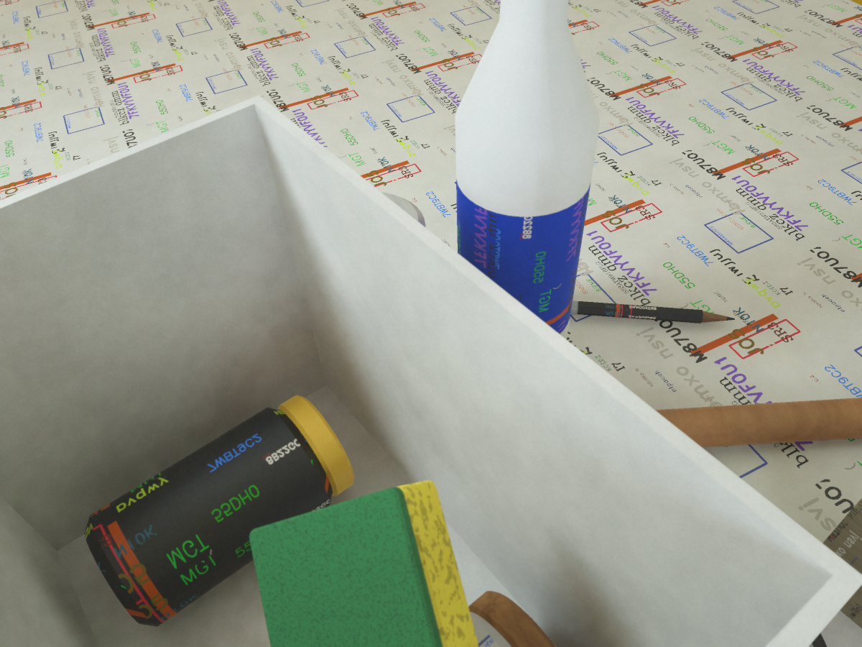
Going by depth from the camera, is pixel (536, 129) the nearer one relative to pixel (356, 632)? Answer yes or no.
no
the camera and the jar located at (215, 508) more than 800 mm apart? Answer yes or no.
no
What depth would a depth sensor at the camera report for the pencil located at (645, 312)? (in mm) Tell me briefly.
Roughly 512 mm from the viewpoint.
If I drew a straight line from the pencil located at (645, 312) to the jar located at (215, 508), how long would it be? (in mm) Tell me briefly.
They're about 325 mm apart.
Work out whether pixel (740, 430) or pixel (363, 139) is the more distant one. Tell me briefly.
Pixel (363, 139) is farther.
